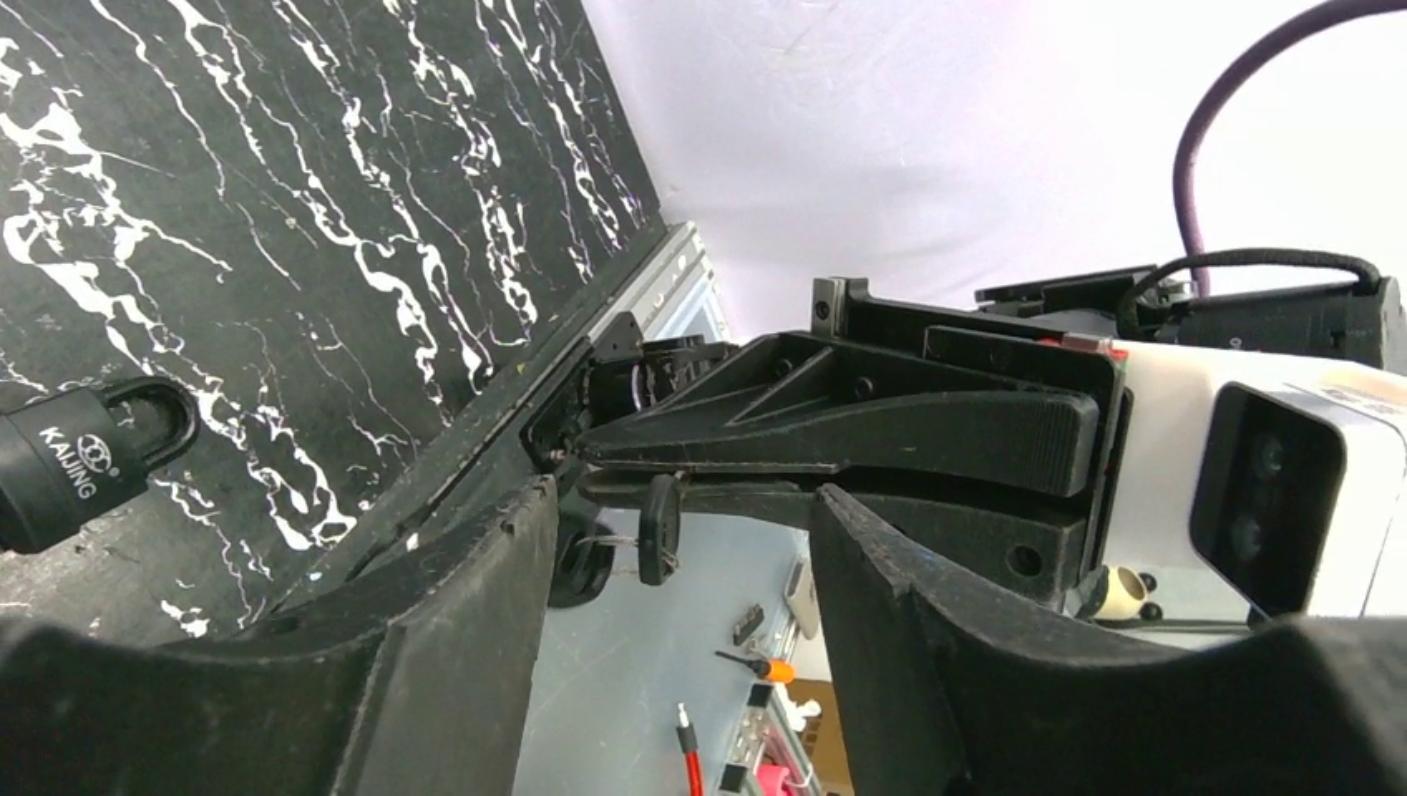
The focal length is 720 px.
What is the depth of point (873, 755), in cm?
9.5
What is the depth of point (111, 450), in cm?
30.4
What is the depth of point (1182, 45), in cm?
58.1
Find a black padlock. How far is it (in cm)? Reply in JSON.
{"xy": [75, 471], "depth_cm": 29.2}
